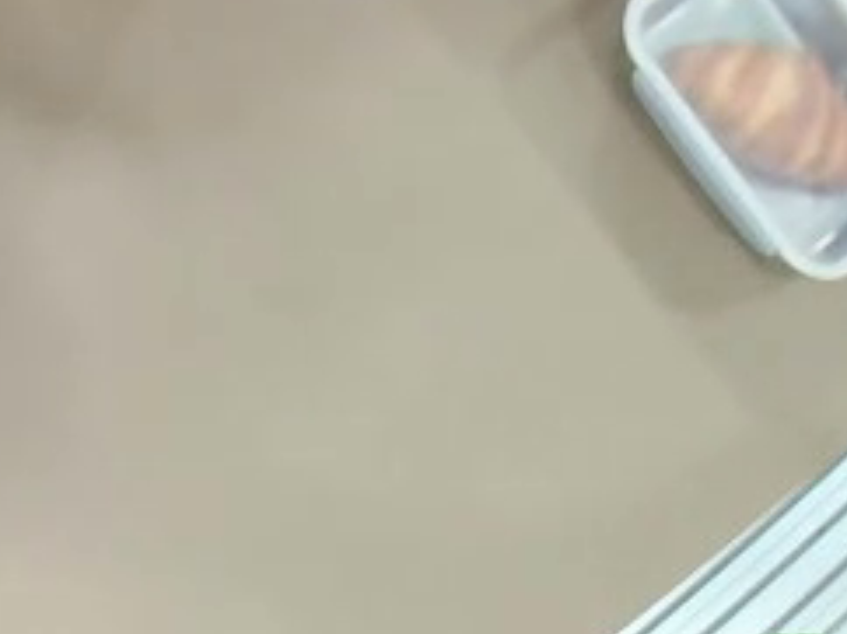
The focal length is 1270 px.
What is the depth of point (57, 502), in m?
0.663
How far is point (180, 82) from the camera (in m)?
0.689
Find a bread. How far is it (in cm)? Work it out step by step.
Pixel: (778, 110)
Edge pixels: (722, 42), (843, 192)
Size in pixels = √((843 − 722)² + (192 − 42)²) = 193 px
Real size ≈ 11.1 cm
Depth = focal length × real size / size in pixels = 1270 × 11.1 / 193 = 73.0 cm
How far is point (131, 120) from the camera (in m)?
0.684
